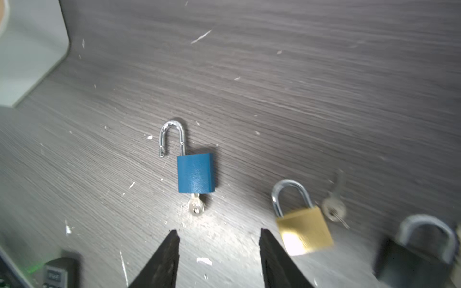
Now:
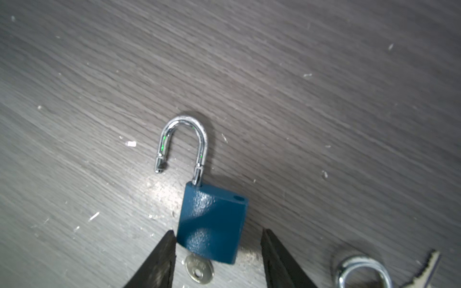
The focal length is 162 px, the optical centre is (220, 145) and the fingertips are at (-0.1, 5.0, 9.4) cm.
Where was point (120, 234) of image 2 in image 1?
[146, 193]
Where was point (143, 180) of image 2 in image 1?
[157, 157]
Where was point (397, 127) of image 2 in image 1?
[293, 95]
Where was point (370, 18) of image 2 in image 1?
[264, 41]
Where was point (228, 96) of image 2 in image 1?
[197, 100]
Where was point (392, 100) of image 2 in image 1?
[287, 80]
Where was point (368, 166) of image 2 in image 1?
[282, 122]
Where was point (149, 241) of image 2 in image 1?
[162, 195]
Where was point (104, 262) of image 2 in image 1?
[137, 214]
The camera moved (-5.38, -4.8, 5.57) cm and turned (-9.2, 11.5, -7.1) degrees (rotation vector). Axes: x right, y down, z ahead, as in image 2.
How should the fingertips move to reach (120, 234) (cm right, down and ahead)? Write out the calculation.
In image 1: (146, 193)
Lens distortion: small
Without the rotation = (146, 193) rotated by (9.2, -11.5, 7.1) degrees = (101, 158)
Disparity in y = 158 − 234 = -76 px
Pixels from centre = 158 − 145 = 13 px
Depth = (focal length × move down − pixels from centre × move ahead) ÷ disparity = (162 × (-4.8) − 13 × 5.57) ÷ (-76) = (-777.6 − 72.41) ÷ (-76) = -850.01 ÷ (-76) = 11.2 cm
Right of the camera ≈ -6.9 cm
Down from the camera ≈ 5.7 cm
From the fingertips = (right, down, depth) − fingertips = (-6.9, 5.7, 11.2) − (-0.1, 5.0, 9.4) = (-6.8, 0.7, 1.8) cm
Would closing now pinch that exact spot? no
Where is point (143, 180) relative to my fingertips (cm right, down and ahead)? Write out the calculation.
In image 1: (157, 157)
Lens distortion: small
Without the rotation = (157, 157) rotated by (9.2, -11.5, 7.1) degrees = (116, 120)
Disparity in y = 120 − 180 = -60 px
Pixels from centre = 120 − 145 = -25 px
Depth = (focal length × move down − pixels from centre × move ahead) ÷ disparity = (162 × (-4.8) − (-25) × 5.57) ÷ (-60) = (-777.6 − (-139.25)) ÷ (-60) = -638.35 ÷ (-60) = 10.6 cm
Right of the camera ≈ -5.1 cm
Down from the camera ≈ 2.1 cm
From the fingertips = (right, down, depth) − fingertips = (-5.1, 2.1, 10.6) − (-0.1, 5.0, 9.4) = (-5.0, -2.9, 1.2) cm
Would closing now pinch that exact spot? no
